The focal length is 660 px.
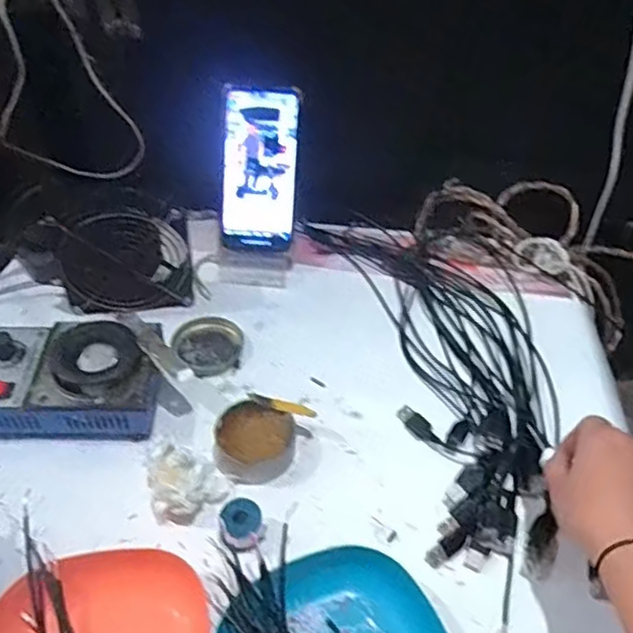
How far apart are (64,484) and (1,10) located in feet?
1.347

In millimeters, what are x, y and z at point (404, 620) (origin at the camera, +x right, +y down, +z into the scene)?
(58, 198, 428)

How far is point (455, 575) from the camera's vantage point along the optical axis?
1.528 feet

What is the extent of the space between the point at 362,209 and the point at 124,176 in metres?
0.264

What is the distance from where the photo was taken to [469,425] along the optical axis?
554mm

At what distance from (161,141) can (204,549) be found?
16.91 inches

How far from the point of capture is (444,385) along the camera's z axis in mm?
588

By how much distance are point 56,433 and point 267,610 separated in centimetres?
22.0

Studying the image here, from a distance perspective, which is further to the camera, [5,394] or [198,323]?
[198,323]

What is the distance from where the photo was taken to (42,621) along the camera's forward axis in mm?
419

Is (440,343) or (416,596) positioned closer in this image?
(416,596)

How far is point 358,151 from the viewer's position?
2.408 feet

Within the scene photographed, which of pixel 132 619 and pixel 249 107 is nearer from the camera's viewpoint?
pixel 132 619

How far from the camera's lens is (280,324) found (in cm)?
63.7

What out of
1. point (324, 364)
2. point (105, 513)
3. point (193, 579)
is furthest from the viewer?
point (324, 364)

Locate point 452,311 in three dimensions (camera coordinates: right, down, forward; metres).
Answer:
(0.136, -0.005, 0.653)

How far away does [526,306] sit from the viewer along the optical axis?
26.00 inches

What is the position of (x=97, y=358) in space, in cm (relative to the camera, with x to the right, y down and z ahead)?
(-17.7, 3.4, 53.1)

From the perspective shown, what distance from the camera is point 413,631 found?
42.3 centimetres

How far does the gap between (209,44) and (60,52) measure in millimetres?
145

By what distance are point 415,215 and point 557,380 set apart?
0.251 meters

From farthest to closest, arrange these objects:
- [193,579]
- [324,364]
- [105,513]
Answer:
[324,364]
[105,513]
[193,579]

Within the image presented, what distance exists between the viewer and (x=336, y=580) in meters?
0.441
